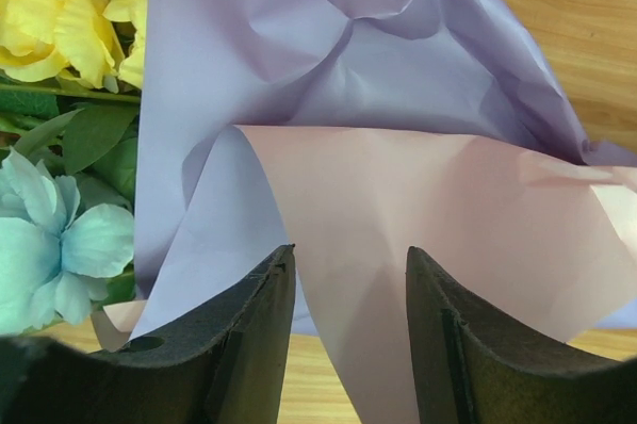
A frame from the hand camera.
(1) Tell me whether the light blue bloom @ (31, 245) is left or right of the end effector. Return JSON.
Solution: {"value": "left"}
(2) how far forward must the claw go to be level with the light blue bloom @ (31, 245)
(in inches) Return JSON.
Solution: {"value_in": 0.3}
